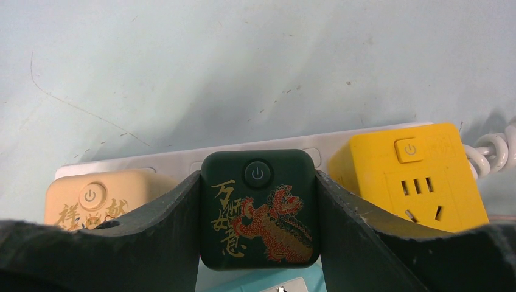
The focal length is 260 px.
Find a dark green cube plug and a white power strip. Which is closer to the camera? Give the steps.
Dark green cube plug: at (258, 215), depth ~ 11.9 cm
White power strip: at (177, 163), depth ~ 20.1 cm
Compare the depths: 11.9 < 20.1
Closer to the camera: dark green cube plug
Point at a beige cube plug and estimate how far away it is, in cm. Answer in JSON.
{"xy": [88, 198], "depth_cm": 13.3}
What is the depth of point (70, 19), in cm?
27.2
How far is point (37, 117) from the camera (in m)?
0.24
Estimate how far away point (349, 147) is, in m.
0.14
